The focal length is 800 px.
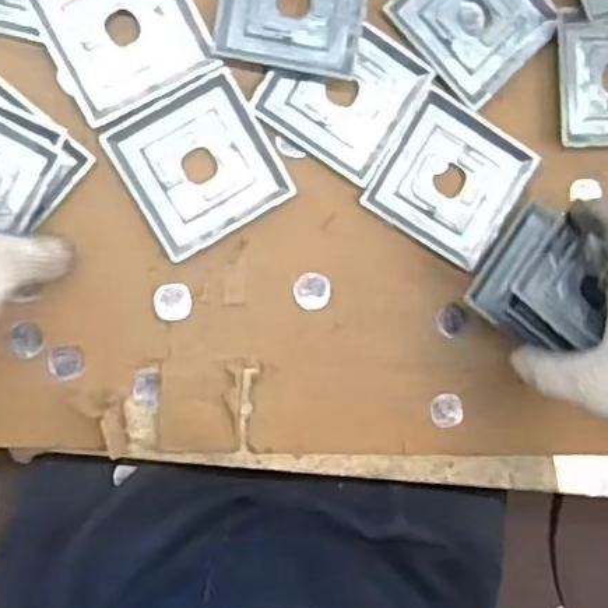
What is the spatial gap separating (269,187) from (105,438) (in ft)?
0.61

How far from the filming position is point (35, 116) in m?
0.48

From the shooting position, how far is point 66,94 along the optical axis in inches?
19.13

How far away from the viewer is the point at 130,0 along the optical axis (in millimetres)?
488

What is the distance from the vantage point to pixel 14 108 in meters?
0.48

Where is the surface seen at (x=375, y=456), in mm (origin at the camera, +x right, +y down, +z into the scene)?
(47, 101, 536)

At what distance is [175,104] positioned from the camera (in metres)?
0.50

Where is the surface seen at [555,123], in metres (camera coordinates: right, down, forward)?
(0.166, -0.119, 0.534)

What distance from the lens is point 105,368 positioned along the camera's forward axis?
502mm

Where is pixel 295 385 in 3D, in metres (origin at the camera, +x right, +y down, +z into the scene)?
(-0.006, 0.053, 0.527)

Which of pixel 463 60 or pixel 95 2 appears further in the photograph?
pixel 463 60

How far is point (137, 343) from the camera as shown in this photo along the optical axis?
0.51 m

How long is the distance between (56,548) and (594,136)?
44.7 centimetres

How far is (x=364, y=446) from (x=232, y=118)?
229mm

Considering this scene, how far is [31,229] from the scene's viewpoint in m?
0.48

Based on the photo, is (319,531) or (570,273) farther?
(319,531)

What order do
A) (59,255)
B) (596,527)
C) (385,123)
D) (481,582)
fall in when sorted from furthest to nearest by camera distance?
(596,527) > (481,582) > (385,123) > (59,255)

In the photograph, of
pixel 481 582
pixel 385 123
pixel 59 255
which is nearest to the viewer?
pixel 59 255

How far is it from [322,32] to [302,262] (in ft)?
0.47

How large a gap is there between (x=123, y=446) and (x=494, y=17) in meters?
0.37

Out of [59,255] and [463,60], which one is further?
[463,60]

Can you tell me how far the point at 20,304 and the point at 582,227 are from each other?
34.8cm

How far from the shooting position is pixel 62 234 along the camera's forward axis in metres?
0.49
